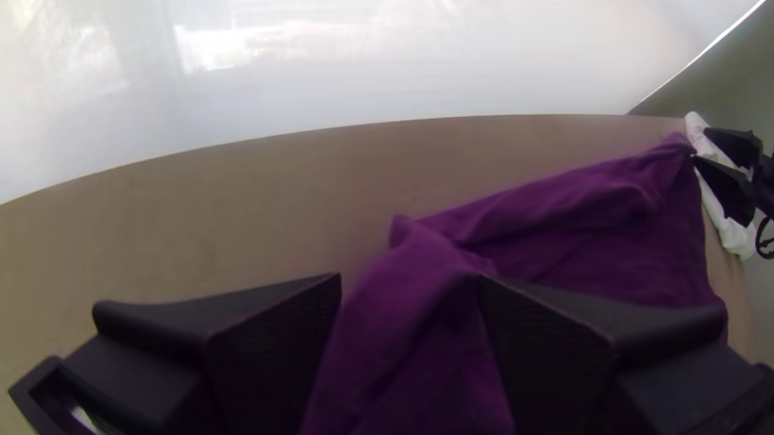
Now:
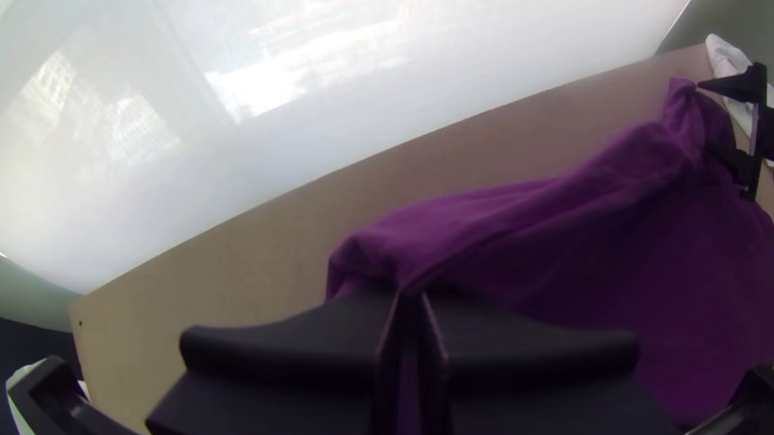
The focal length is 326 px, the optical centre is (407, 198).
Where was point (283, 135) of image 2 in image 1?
[233, 98]
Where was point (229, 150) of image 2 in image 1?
[172, 100]
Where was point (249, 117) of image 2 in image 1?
[203, 67]
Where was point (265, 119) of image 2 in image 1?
[220, 74]
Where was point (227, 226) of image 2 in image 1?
[140, 180]
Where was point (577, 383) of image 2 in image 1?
on the gripper
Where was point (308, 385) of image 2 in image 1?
on the gripper
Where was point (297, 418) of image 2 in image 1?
on the gripper
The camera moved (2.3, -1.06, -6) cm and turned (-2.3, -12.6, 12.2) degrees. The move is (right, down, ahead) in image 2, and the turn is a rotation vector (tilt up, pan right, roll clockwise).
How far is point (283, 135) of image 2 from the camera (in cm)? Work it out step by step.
Same point in image 1: (233, 98)
Lens distortion: too large to triangulate
Depth by eye: about 53.3 cm
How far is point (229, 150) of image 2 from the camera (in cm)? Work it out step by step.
Same point in image 1: (172, 100)
Lens distortion: too large to triangulate
Depth by eye: about 49.1 cm
